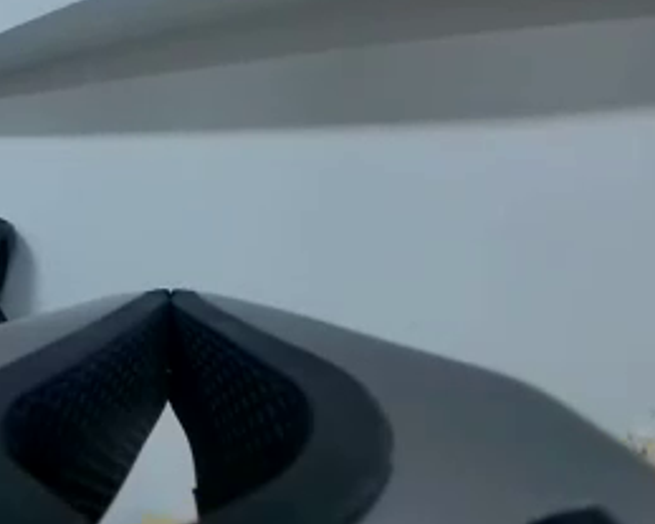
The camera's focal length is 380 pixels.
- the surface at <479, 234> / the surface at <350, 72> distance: 23.3 cm
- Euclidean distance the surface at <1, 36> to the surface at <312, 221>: 60.3 cm
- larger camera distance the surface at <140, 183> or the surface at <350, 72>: the surface at <140, 183>
